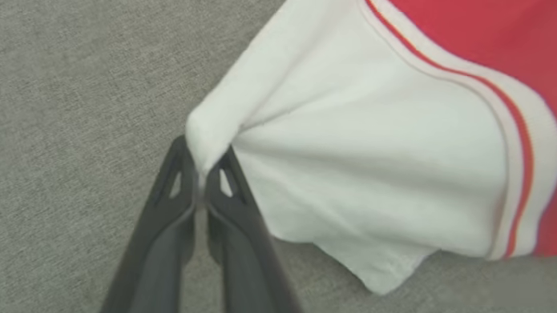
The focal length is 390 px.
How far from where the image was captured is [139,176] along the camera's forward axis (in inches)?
6.60

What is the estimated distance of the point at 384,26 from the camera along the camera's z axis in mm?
185

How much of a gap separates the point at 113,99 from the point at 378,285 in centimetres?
13.9

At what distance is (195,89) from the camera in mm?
182

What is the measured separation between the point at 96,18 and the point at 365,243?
16.6 centimetres

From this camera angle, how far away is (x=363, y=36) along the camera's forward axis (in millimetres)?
177

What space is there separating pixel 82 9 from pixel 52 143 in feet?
0.257

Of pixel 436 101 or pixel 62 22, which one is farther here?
pixel 62 22

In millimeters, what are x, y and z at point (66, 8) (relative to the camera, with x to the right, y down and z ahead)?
(-114, -81, 188)

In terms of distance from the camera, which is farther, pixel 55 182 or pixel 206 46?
pixel 206 46

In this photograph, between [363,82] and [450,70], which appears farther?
[450,70]

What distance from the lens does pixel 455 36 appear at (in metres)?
0.196

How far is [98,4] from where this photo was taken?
191 mm

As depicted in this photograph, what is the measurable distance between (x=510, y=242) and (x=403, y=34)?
0.307 feet

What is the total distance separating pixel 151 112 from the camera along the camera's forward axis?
176 mm

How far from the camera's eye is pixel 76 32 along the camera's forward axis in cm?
18.4

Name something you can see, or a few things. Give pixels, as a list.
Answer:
- white sleeve [353, 165]

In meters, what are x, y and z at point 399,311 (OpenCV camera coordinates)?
(0.046, 0.060, 0.173)
